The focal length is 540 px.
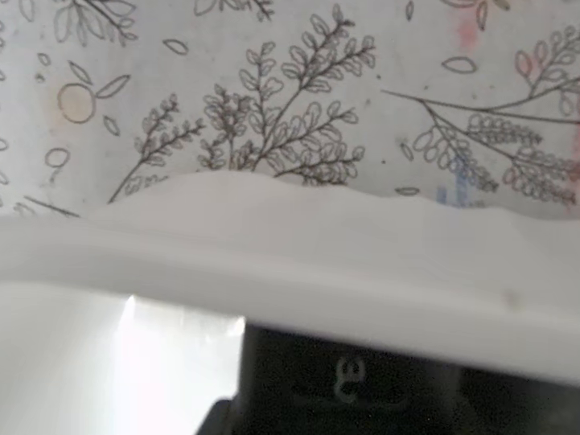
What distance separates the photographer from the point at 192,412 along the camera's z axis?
142 mm

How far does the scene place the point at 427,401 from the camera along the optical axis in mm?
77

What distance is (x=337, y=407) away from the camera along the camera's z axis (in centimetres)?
7.7

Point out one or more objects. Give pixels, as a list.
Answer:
- storage box (409, 255)

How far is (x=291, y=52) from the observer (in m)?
0.112

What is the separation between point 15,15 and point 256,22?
0.057m

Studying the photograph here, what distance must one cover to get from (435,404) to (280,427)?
2.1 centimetres

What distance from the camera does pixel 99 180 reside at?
0.436ft

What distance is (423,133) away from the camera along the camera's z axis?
11.1 cm

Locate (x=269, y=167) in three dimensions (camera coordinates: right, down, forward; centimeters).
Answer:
(-0.4, -1.1, 12.2)

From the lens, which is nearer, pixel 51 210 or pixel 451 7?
pixel 451 7

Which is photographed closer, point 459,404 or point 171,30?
point 459,404

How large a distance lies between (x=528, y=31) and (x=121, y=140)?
0.303 ft

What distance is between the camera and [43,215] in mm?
140

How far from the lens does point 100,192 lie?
134mm

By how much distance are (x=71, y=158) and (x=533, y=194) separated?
105mm

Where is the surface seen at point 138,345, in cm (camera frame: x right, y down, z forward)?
(-3.5, 2.7, 14.0)
